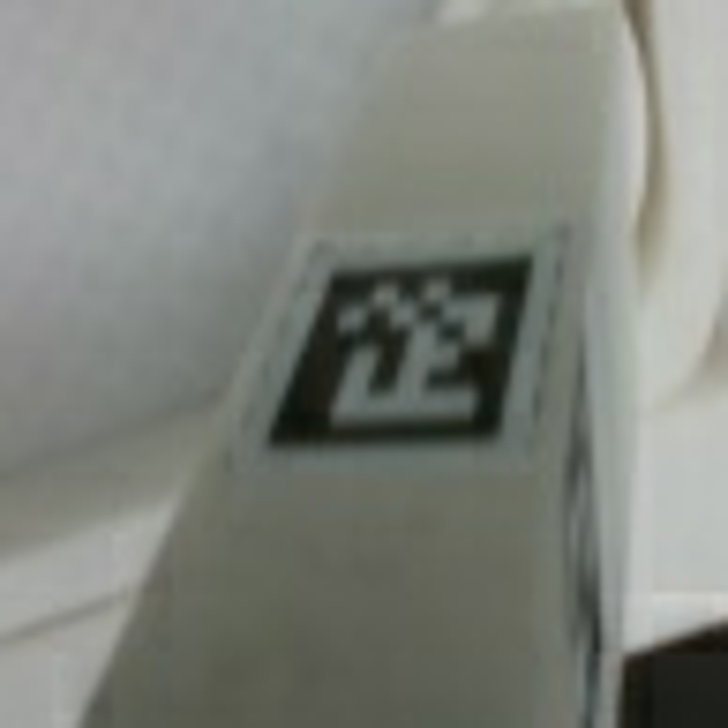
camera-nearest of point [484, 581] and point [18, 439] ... point [484, 581]
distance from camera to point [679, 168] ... 166 mm
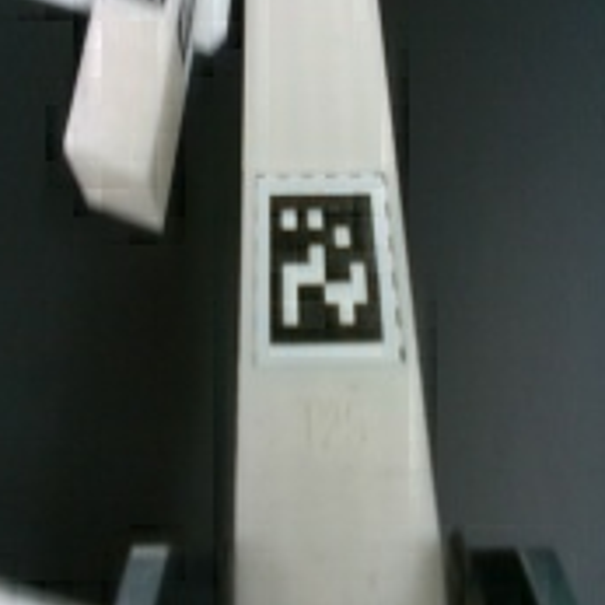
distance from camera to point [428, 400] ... 224 mm
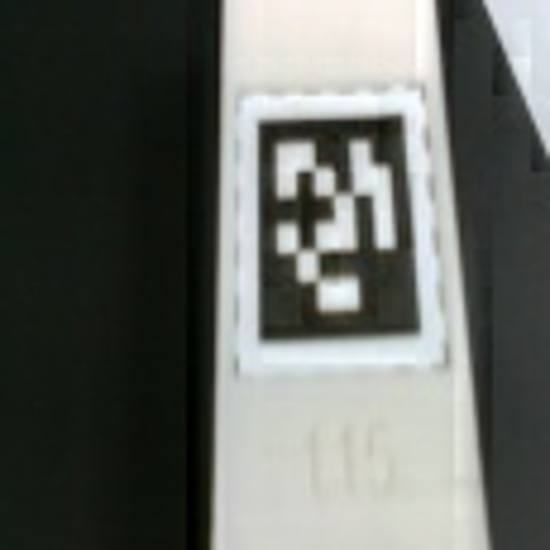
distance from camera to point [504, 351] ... 123 mm
